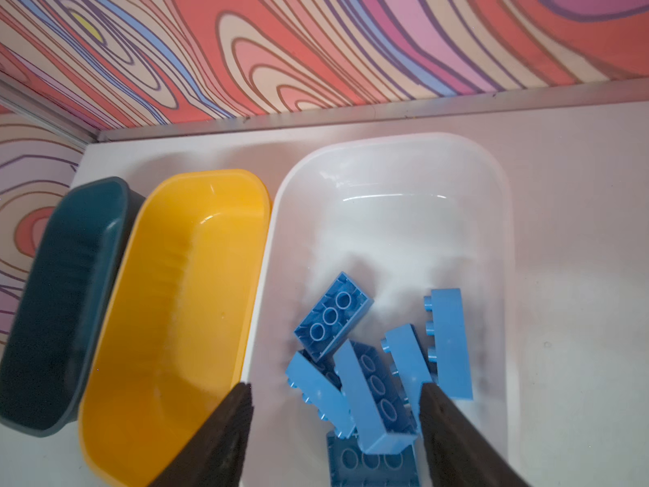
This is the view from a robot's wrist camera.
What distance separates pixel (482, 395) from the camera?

173 millimetres

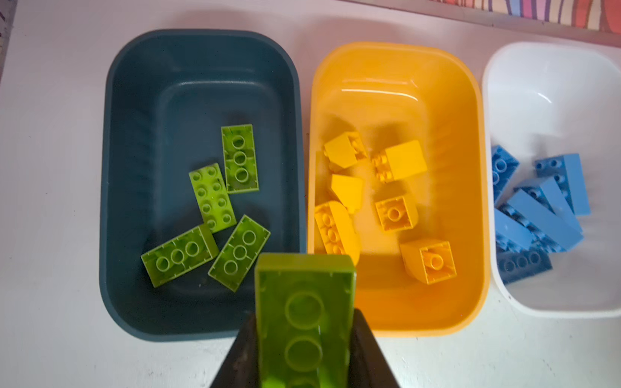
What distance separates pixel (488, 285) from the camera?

236 millimetres

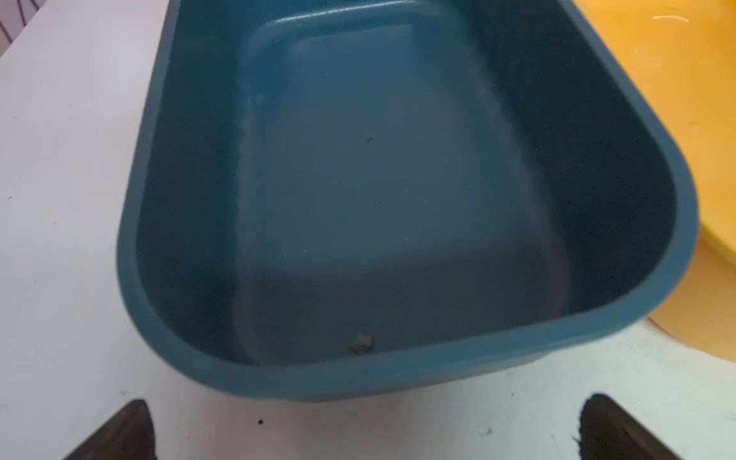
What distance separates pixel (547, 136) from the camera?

185 millimetres

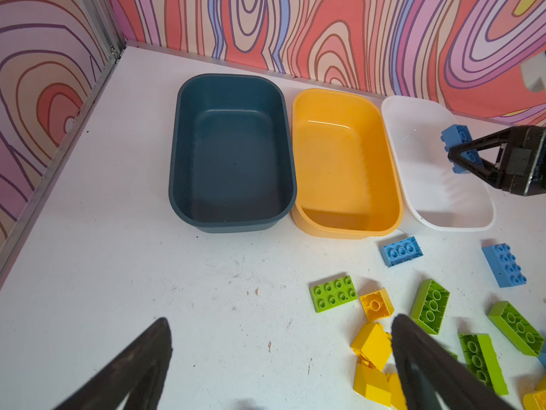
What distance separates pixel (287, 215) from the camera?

367 millimetres

